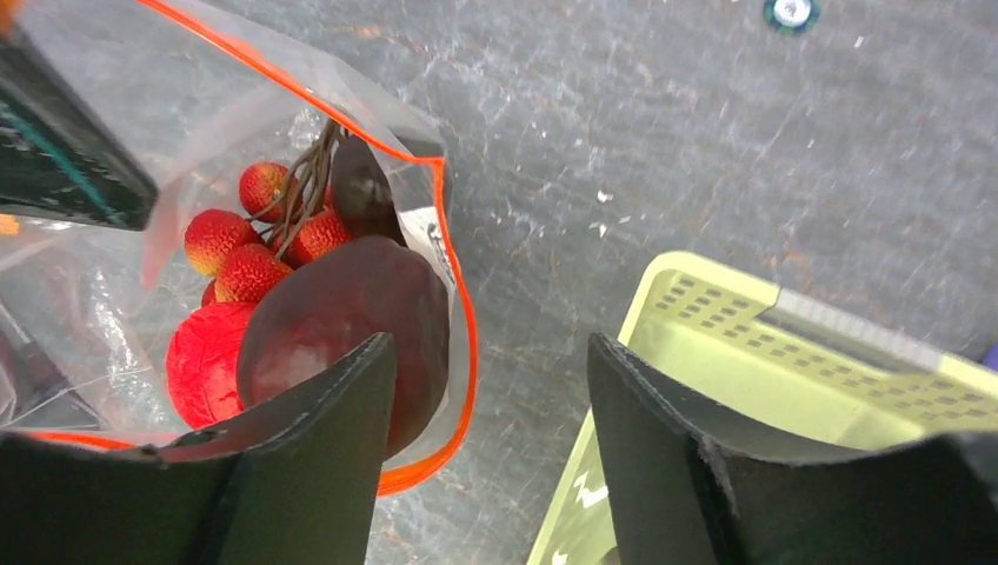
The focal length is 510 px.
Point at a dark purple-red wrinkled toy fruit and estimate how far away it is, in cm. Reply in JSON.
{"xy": [368, 288], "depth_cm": 18.0}
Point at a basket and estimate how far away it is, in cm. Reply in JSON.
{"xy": [826, 376], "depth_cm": 30.4}
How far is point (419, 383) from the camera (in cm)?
17.6
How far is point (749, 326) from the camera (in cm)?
28.6
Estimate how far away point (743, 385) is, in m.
0.322
